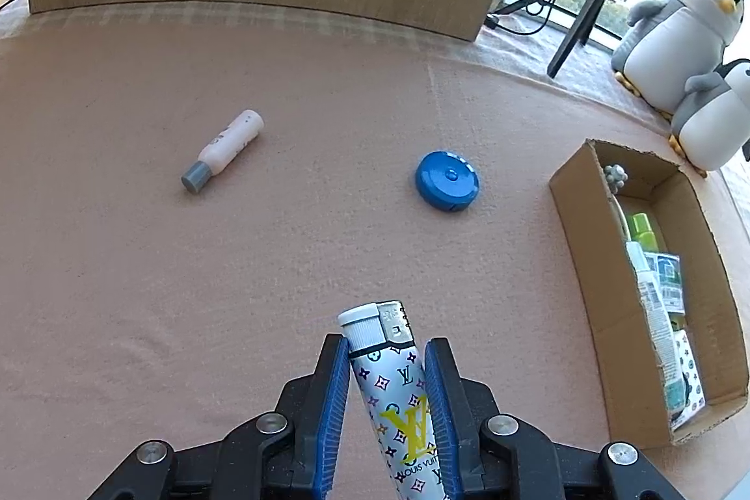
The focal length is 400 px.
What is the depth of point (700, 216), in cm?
33.2
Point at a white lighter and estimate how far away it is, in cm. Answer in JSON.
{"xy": [401, 415], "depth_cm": 11.5}
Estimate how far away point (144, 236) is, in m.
0.22
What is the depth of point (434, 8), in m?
0.40
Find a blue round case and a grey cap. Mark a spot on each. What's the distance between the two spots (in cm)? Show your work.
Blue round case: at (448, 179), depth ≈ 30.0 cm
Grey cap: at (197, 177), depth ≈ 23.9 cm
Difference across the image ≈ 17.1 cm
Depth difference = 30.0 - 23.9 = 6.1 cm
Straight-line distance = sqrt(difference across the image^2 + depth difference^2) = sqrt(17.1^2 + 6.1^2) = 18.2 cm
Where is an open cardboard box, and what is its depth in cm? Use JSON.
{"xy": [578, 253], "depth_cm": 31.5}
